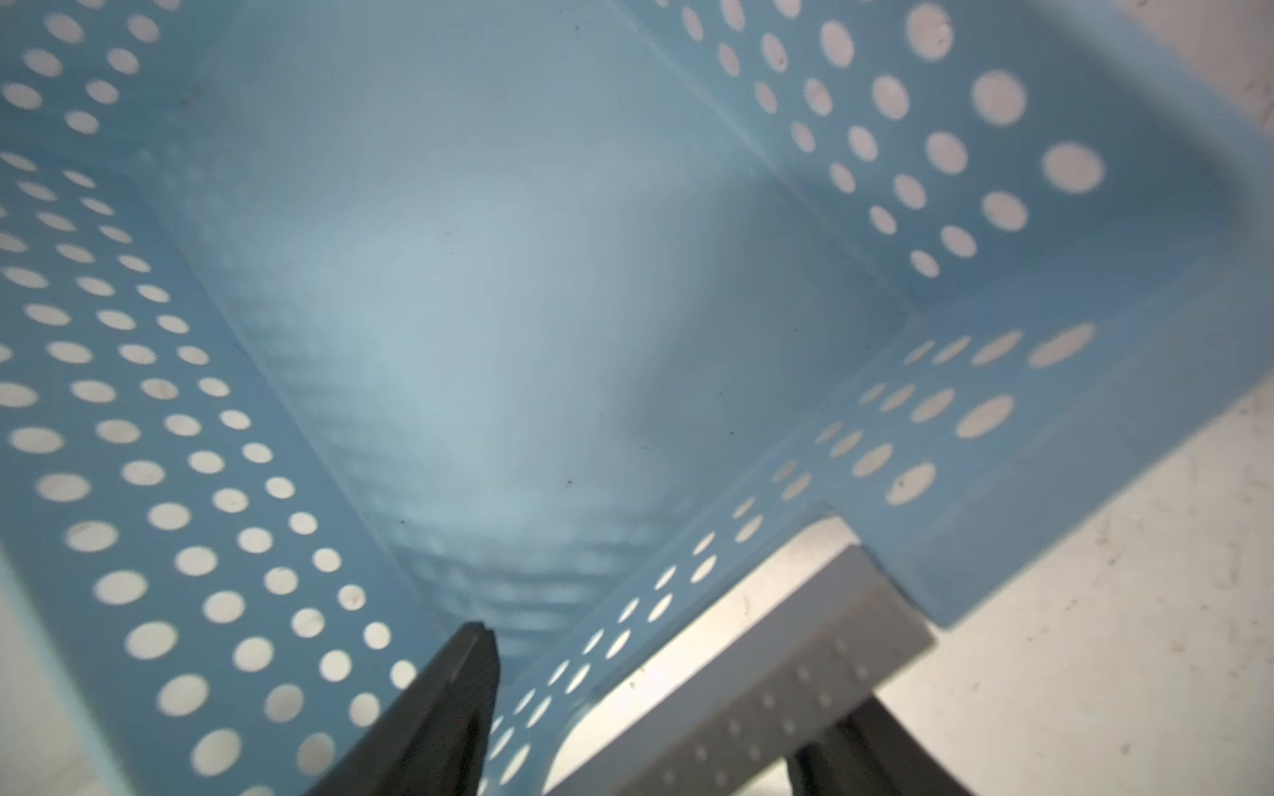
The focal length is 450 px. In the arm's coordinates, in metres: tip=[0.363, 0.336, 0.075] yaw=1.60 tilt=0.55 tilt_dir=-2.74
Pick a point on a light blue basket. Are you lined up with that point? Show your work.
Light blue basket: at (484, 302)
Where the gripper would land: (648, 603)
Gap right in the picture ≈ -0.066 m
Gap up in the picture ≈ 0.081 m
Picture right, in the arm's axes = (cos(yaw), sin(yaw)) = (cos(1.60), sin(1.60)) = (-0.029, 1.000)
Picture up, in the arm's axes = (-sin(yaw), cos(yaw)) = (-1.000, -0.029)
Move = gap right * picture right + gap up * picture up = -0.066 * (-0.029, 1.000) + 0.081 * (-1.000, -0.029) = (-0.079, -0.068) m
New position = tip + move = (0.363, 0.336) + (-0.079, -0.068) = (0.284, 0.268) m
Length of the move = sqrt((-0.079)^2 + (-0.068)^2) = 0.104 m
Lined up (within 0.02 m)? 0.104 >= 0.02, so no
